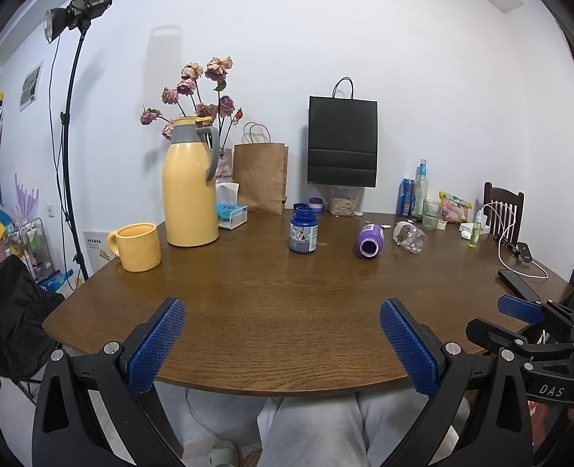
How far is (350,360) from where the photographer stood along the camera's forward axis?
23.8 cm

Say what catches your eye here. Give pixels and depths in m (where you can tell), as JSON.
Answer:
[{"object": "tall yellow thermos jug", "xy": [190, 186], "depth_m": 0.476}, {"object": "blue jar", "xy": [303, 230], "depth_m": 0.502}, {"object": "purple jar", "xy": [371, 241], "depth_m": 0.500}, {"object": "clear bottle", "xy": [410, 236]}, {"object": "brown table", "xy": [284, 293], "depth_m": 0.371}, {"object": "yellow mug", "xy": [137, 247], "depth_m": 0.377}]

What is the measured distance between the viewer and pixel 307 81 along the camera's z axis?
0.772 meters

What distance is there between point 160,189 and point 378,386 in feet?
3.440

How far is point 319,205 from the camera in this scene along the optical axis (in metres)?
0.906

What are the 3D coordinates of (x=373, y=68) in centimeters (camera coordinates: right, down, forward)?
(37.0, -69.4, 73.9)

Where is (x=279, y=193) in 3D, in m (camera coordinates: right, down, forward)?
(-0.026, -0.144, 0.831)

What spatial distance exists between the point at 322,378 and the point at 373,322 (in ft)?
0.422

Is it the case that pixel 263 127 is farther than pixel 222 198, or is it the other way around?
pixel 263 127

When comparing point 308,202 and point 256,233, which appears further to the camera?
point 308,202

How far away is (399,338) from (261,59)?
100.2 cm

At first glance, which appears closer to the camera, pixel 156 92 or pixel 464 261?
pixel 464 261

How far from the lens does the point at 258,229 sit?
67.0cm

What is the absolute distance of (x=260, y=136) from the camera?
0.853 m

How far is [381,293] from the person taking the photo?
37.6cm

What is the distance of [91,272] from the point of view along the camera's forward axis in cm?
105.2

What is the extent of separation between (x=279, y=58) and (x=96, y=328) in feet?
3.325

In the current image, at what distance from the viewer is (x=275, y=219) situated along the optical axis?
775mm
